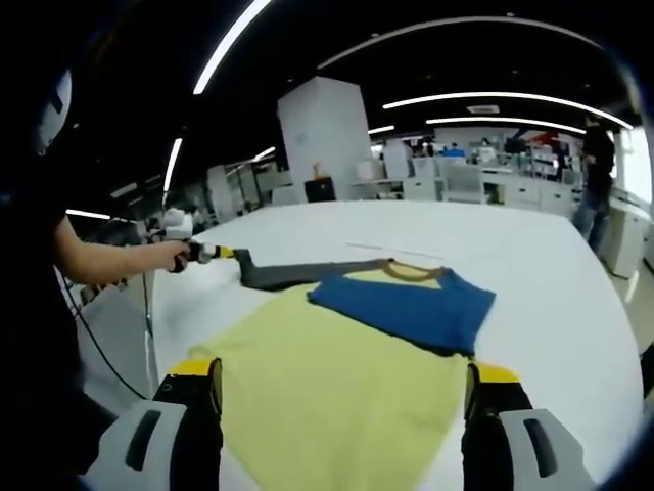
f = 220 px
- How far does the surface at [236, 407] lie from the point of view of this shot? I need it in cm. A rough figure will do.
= 20
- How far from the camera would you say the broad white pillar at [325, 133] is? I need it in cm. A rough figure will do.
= 271
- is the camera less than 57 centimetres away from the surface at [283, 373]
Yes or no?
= Yes.
